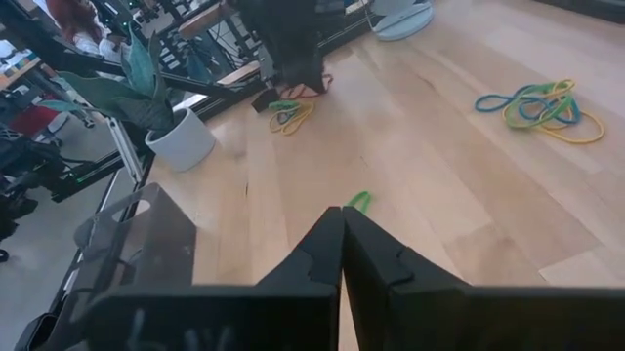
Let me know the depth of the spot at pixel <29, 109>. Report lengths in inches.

The camera is 141.9 inches from the spot at pixel <29, 109>.

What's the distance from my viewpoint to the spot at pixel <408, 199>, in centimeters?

It's about 31.2 centimeters away.

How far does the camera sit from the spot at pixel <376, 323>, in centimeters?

Somewhere near 7.4 centimeters.

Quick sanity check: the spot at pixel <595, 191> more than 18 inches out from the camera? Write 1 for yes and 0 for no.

0

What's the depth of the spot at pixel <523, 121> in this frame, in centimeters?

Roughly 31.4 centimeters from the viewpoint.

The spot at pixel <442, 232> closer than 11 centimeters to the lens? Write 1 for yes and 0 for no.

0

